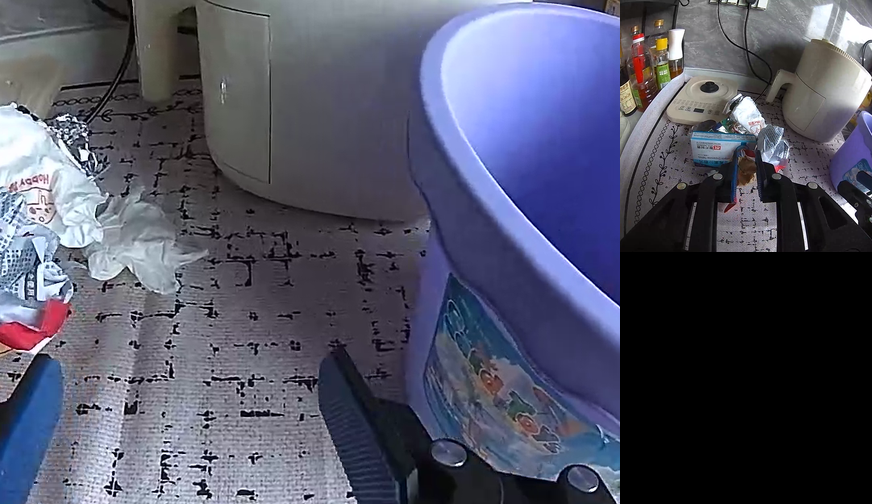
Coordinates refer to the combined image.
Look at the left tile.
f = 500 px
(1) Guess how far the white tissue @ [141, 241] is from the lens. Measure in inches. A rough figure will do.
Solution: 11
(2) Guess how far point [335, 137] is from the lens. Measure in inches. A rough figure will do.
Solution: 11
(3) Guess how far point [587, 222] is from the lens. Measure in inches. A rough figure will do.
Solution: 10
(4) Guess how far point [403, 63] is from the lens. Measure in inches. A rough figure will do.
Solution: 9
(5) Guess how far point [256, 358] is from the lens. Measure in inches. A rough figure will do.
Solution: 10
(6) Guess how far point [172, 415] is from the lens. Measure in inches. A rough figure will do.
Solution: 9
